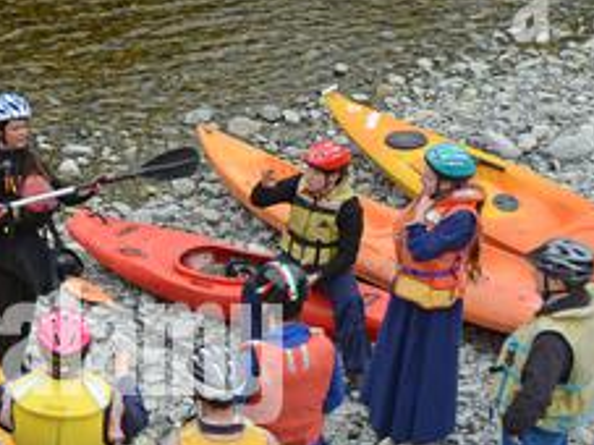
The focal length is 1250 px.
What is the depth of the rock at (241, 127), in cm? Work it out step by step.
Edges: (226, 121), (259, 131)
Physical size ≈ 31.4 cm
Size in pixels = √((259 - 226)² + (131 - 121)²) = 34 px
Depth = focal length · physical size / size in pixels = 1250 · 31.4 / 34 = 1154.4 cm
